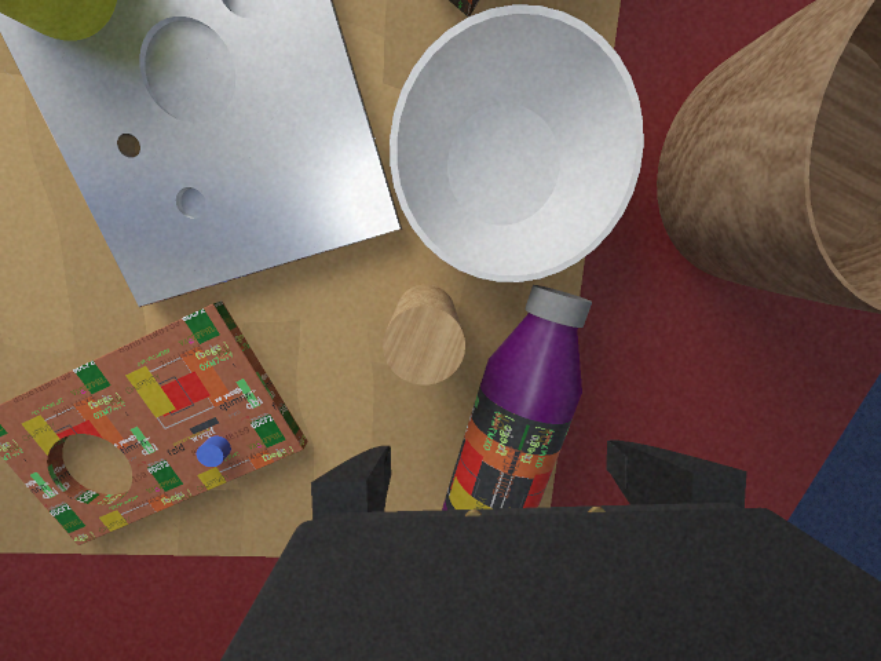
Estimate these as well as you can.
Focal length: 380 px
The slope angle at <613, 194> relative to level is 68 deg.
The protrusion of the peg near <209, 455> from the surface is 0.9 centimetres.
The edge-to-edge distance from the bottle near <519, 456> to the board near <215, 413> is 8.9 centimetres.
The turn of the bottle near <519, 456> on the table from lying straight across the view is 75 deg.
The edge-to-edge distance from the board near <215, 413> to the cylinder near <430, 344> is 8.4 centimetres.
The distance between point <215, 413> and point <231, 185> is 12.7 centimetres.
